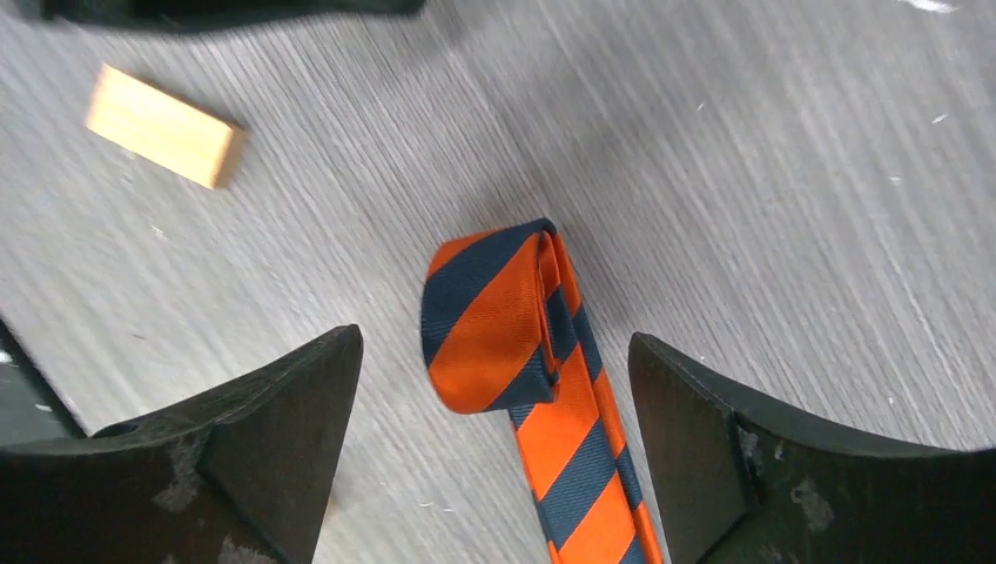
A curtain drawn sideways across the camera's view hides the orange-and-navy diagonally striped fabric necktie sooner than the wooden block seen at (184,140). Was it drawn from the right or left?
right
If the wooden block seen at (184,140) were nudged toward the picture's centre line, which way would it travel, left or right?
right
